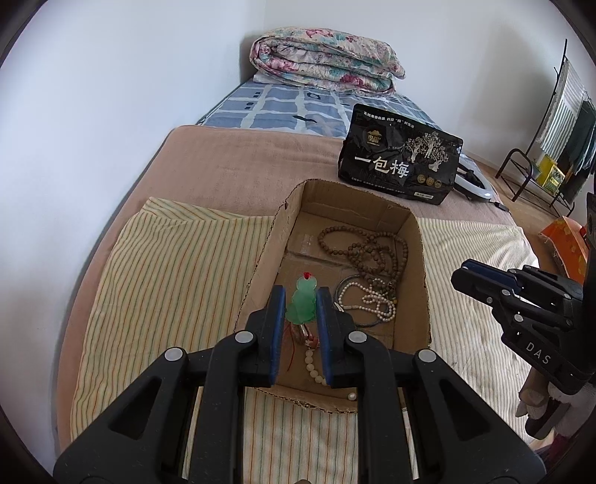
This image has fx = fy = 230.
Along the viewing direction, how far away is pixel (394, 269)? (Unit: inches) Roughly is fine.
11

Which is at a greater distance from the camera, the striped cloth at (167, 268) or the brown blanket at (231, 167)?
brown blanket

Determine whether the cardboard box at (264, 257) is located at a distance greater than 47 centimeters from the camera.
No.

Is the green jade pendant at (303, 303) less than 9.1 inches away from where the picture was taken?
Yes.

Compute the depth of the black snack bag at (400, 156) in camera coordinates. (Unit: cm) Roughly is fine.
38

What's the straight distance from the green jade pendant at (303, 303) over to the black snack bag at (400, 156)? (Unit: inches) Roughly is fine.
15

